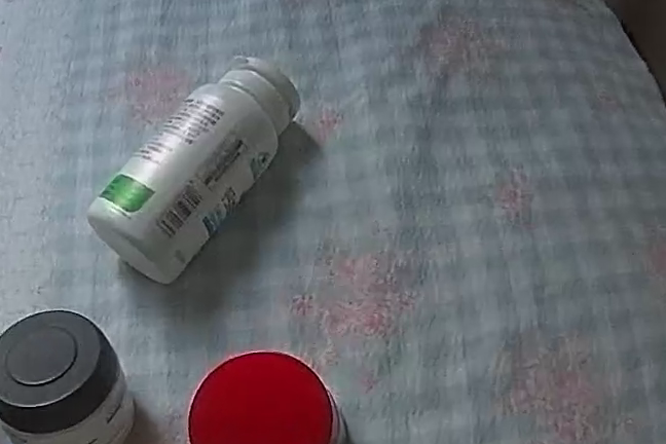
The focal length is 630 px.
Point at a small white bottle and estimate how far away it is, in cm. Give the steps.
Pixel: (177, 189)
Edge pixels: (159, 128), (240, 198)
Size in pixels = √((240 − 159)² + (198 − 128)²) = 107 px
Actual size ≈ 4.7 cm
Distance from the camera = focal length × actual size / size in pixels = 630 × 4.7 / 107 = 27.7 cm
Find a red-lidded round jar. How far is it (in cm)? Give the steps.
Pixel: (263, 421)
Edge pixels: (187, 426), (343, 426)
Size in pixels = 343 − 187 = 156 px
Actual size ≈ 5.6 cm
Distance from the camera = focal length × actual size / size in pixels = 630 × 5.6 / 156 = 22.6 cm
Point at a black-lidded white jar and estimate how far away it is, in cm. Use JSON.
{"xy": [58, 389], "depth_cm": 21.9}
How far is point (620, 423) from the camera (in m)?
0.239
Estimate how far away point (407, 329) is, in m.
0.265
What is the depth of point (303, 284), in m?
0.278
